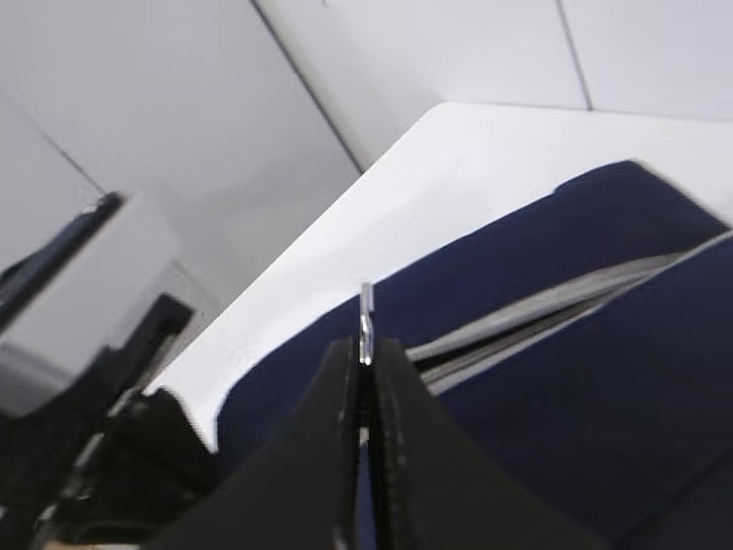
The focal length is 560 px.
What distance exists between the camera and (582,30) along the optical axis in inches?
22.19

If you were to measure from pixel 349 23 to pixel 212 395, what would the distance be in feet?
2.00

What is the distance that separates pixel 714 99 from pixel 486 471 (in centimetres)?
55.3

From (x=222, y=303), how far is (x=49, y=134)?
480mm

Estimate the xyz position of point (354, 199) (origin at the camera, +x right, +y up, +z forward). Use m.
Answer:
(-0.020, 0.074, 0.770)

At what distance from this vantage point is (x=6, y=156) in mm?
954

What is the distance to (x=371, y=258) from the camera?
0.66 metres

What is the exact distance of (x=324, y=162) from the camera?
4.249ft

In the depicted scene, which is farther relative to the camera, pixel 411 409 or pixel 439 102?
pixel 439 102

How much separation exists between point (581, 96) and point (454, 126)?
0.18 m

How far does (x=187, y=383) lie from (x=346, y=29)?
0.60 m

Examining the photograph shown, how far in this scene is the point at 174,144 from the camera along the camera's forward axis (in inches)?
43.37

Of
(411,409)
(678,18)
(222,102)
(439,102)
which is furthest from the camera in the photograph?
(222,102)

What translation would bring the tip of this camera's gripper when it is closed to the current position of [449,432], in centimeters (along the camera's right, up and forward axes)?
(1.3, 0.0, -4.0)

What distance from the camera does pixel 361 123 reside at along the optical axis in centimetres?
113.7

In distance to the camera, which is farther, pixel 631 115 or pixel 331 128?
pixel 331 128

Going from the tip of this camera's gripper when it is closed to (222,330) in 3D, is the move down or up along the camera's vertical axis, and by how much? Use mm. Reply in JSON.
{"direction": "down", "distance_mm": 71}

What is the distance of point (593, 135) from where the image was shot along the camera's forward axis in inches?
23.70

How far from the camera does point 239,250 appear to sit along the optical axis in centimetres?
124.9

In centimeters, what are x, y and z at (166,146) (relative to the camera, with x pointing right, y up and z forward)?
(-39.2, 20.9, 109.4)

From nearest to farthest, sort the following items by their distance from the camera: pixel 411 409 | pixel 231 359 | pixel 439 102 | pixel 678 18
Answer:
pixel 411 409
pixel 678 18
pixel 231 359
pixel 439 102

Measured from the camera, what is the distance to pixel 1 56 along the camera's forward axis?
905 mm

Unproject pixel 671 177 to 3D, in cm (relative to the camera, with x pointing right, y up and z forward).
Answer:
(27.1, 6.9, 50.7)

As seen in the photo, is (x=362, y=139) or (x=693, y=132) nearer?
(x=693, y=132)

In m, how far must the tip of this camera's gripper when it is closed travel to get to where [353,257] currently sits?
0.56

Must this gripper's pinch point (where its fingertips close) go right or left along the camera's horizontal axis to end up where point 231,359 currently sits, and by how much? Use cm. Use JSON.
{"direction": "left", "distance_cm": 15.8}

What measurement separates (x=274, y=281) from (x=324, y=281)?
90 mm
